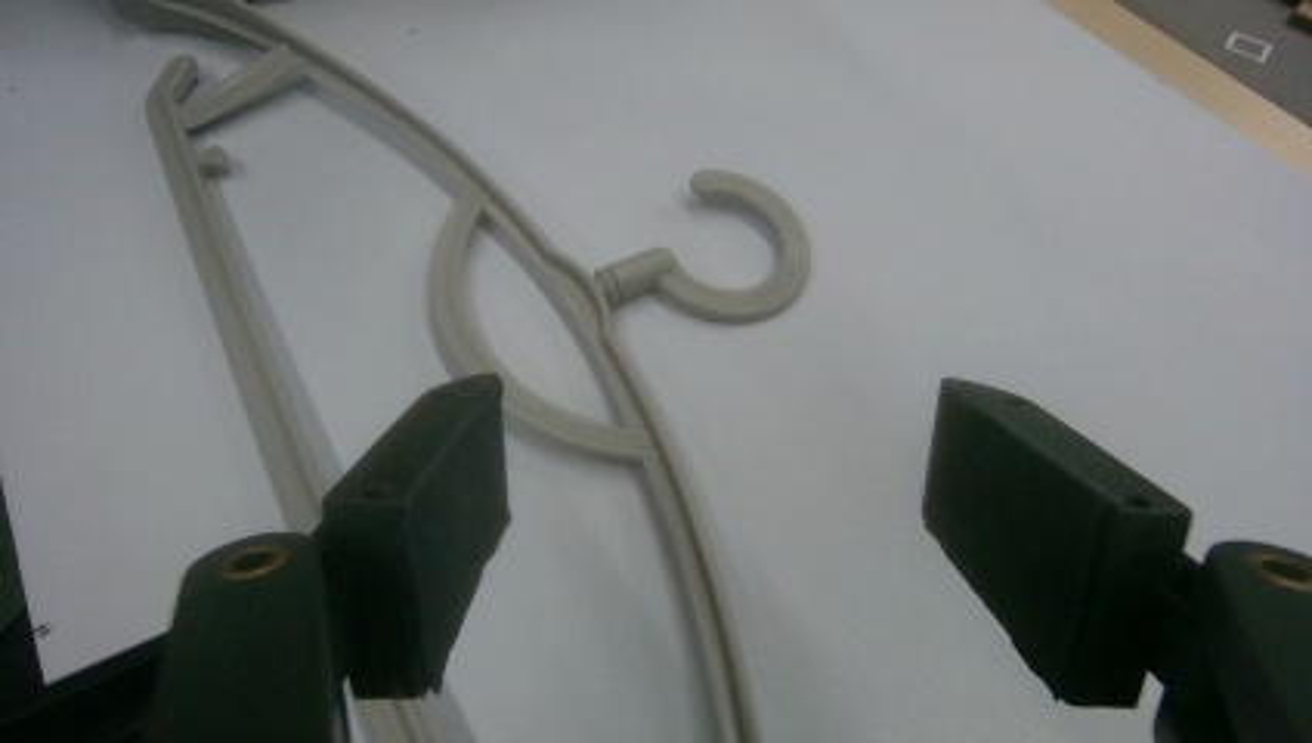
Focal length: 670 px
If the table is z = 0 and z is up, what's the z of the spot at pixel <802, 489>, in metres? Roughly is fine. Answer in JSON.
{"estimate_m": 0.00}
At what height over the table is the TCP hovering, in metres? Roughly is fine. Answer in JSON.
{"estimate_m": 0.09}
